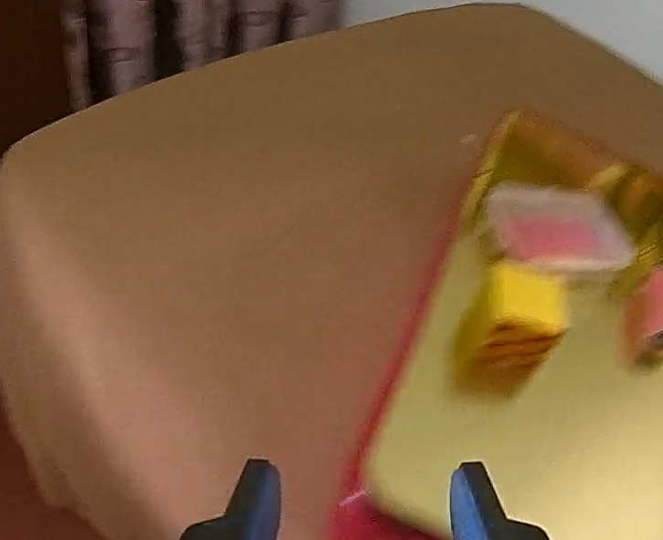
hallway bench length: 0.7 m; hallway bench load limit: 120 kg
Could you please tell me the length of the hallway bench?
The hallway bench is 0.7 m long.
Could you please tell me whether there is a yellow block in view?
Yes, there is a yellow block in view.
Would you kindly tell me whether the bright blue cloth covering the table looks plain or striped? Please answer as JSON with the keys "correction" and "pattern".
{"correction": "The cloth covering the table is brown, not bright blue.", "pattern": "plain"}
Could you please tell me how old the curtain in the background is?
I'm sorry, but I can't tell the curtain's age from the photo.
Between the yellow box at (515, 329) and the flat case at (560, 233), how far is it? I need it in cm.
7.9 centimetres
